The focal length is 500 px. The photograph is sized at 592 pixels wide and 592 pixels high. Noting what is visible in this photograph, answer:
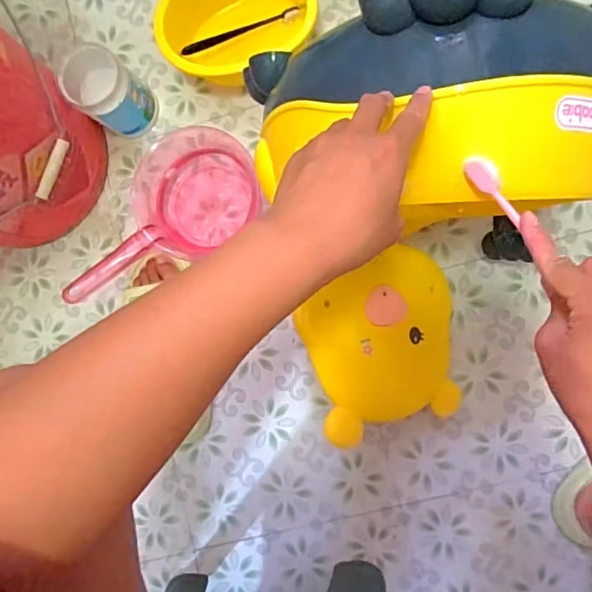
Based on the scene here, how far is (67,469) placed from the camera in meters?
0.209

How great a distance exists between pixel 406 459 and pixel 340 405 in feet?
0.636

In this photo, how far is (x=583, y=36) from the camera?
40.1 centimetres

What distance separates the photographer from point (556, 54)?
405mm

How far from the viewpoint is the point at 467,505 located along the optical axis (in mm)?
690

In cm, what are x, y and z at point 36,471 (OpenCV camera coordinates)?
(-10.3, 6.9, 20.6)

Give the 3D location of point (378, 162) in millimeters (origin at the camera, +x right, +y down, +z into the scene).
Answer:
(45, -73, 274)

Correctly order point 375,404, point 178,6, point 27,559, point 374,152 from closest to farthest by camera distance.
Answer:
1. point 27,559
2. point 374,152
3. point 375,404
4. point 178,6

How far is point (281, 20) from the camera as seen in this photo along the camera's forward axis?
0.731m

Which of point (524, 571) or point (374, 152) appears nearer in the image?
point (374, 152)

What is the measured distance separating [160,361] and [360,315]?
38.6cm

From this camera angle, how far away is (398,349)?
0.611 m

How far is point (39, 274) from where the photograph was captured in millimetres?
782

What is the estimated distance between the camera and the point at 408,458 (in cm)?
70.0

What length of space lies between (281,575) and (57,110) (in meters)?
0.689

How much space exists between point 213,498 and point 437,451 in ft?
1.070

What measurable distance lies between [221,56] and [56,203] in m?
0.309

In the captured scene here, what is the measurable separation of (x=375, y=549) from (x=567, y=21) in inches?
26.12

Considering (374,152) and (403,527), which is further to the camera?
(403,527)

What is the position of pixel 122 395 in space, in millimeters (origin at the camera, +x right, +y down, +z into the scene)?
(-75, 43, 223)

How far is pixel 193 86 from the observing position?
2.498 feet

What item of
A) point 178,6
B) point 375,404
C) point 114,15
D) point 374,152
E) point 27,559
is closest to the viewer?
point 27,559

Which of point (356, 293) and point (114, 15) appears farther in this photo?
point (114, 15)
